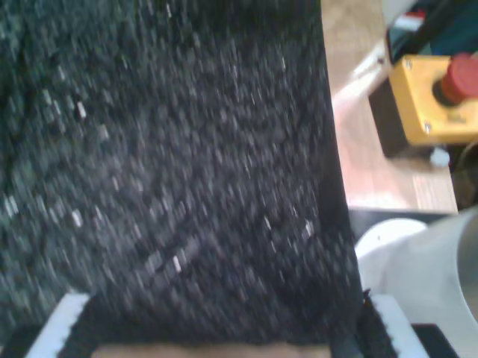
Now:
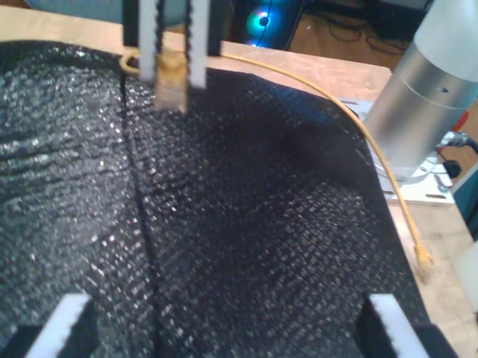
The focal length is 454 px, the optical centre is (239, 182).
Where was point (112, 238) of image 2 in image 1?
out of view
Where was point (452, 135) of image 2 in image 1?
out of view
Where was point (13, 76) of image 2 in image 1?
out of view
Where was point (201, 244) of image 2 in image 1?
out of view
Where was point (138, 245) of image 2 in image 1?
out of view
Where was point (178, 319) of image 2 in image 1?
out of view
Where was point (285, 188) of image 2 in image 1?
out of view
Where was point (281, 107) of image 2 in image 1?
out of view
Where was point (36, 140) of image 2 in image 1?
out of view
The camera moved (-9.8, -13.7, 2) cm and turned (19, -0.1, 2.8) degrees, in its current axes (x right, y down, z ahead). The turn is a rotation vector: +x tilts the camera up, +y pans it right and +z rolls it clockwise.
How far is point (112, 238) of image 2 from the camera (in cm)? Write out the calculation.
In image 1: out of view, so can't triangulate
Depth by eye ≈ 34.3 cm
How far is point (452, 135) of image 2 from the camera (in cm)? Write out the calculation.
In image 1: out of view, so can't triangulate
Depth by eye ≈ 58.1 cm
